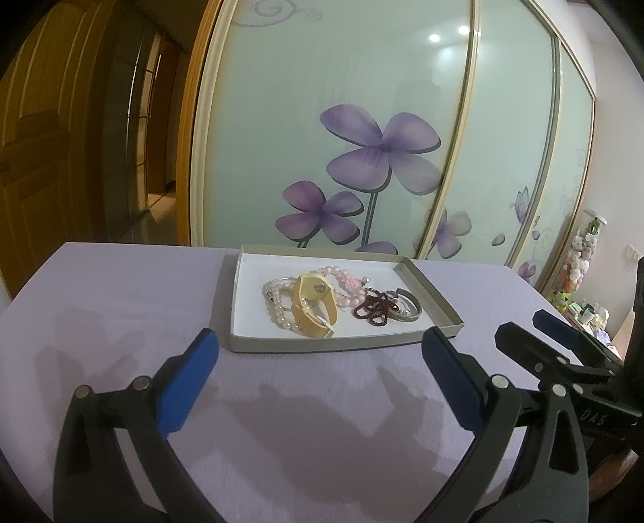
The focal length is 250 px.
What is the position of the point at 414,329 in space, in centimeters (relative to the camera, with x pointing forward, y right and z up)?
(31.3, 12.8, -9.1)

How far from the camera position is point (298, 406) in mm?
193

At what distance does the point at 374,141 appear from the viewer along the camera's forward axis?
679 mm

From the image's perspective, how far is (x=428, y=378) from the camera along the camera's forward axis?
240 mm

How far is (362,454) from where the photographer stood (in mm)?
159

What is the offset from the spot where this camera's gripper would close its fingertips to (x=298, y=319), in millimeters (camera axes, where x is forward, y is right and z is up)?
(137, -25, -28)

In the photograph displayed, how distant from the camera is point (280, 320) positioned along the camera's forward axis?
28.3cm

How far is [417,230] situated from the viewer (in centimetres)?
88.9

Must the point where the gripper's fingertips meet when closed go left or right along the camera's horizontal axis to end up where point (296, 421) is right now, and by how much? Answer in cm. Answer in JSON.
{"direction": "left", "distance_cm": 2.1}

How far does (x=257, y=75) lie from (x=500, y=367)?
81.8 centimetres

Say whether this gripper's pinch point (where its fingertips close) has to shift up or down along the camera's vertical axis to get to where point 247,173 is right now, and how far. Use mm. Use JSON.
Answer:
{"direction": "up", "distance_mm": 288}

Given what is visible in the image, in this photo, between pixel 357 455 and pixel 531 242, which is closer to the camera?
pixel 357 455

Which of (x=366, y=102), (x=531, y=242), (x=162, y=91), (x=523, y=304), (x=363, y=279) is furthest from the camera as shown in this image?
(x=162, y=91)

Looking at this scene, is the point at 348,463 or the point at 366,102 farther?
the point at 366,102

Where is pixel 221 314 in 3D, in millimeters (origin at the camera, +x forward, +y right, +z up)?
(272, -118, -62)

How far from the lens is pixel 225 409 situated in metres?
0.173

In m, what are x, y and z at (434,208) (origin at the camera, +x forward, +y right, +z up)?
(0.846, 0.426, 0.204)

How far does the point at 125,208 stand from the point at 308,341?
7.702 ft

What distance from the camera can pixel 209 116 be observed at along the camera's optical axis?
1.758 ft

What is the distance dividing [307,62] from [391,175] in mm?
443

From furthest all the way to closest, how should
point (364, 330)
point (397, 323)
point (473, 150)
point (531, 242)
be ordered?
1. point (531, 242)
2. point (473, 150)
3. point (397, 323)
4. point (364, 330)

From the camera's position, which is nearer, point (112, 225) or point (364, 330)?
point (364, 330)

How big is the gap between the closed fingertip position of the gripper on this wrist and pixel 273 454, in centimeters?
12.2

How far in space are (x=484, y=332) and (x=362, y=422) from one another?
27.3 centimetres

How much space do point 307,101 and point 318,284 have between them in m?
0.546

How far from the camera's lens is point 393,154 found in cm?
71.5

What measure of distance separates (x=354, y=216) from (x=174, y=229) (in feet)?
6.453
